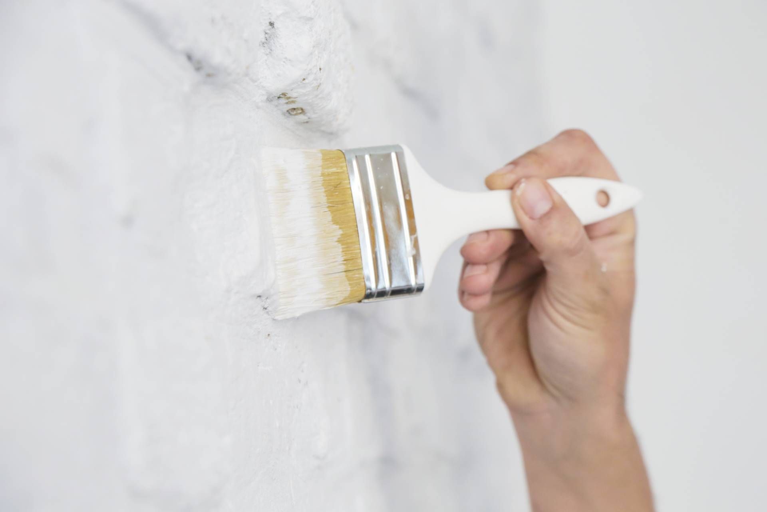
Estimate the paintbrush's real width, not how big it looks in the image. Measure in cm. Use a full sentence. The paintbrush measures 6.9 cm across.
What's your best estimate of how long the metal ferrule is, in cm? Use a full sentence. Measured end to end, the metal ferrule is approximately 7.0 cm.
So how long's the paintbrush, in cm? Use a full sentence. Judging from the image, the paintbrush is about 17.0 cm long.
Tell me how long the natural bristle near 312,229 is, end to end. Measure in cm. Use a full sentence. The real-world length of the natural bristle near 312,229 comes to approximately 7.3 cm.
